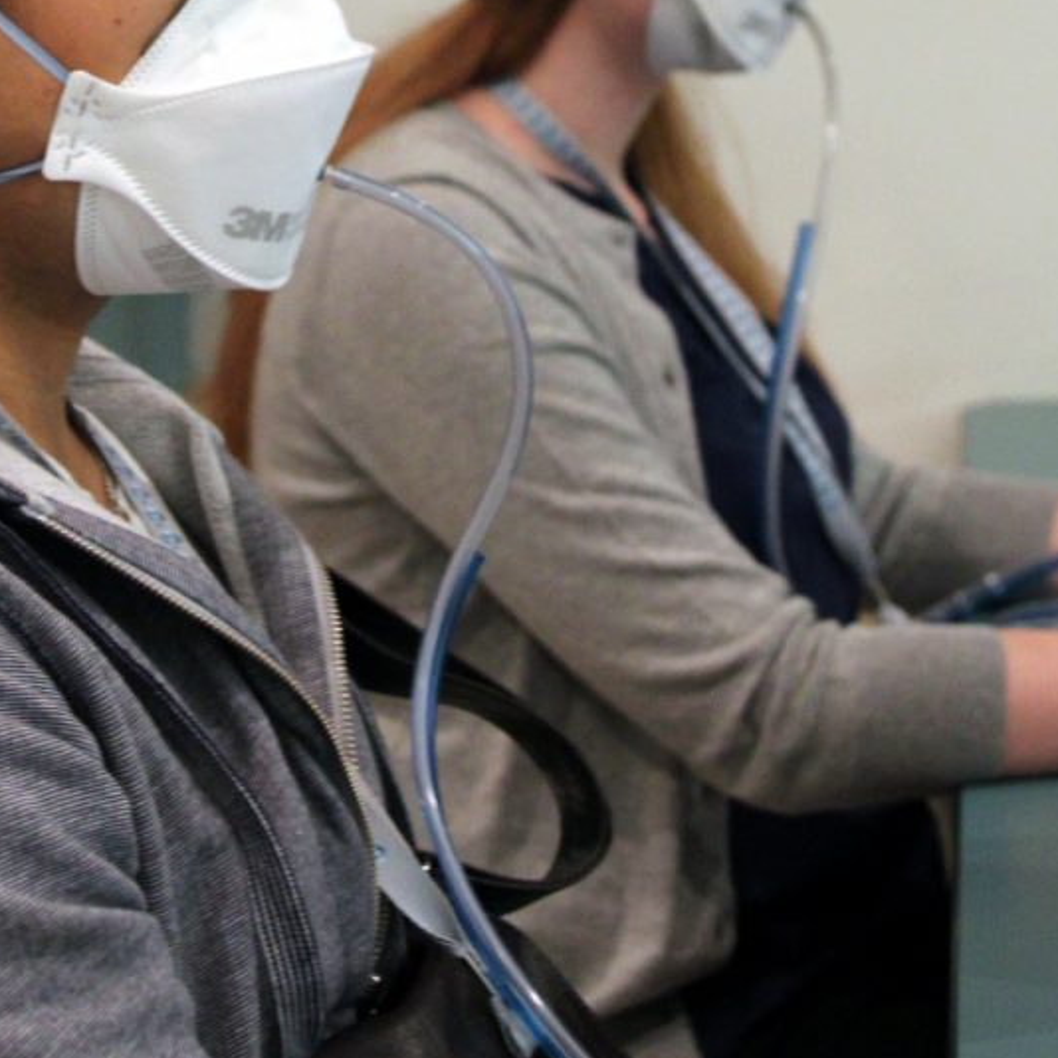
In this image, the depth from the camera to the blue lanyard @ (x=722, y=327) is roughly 5.4 feet.
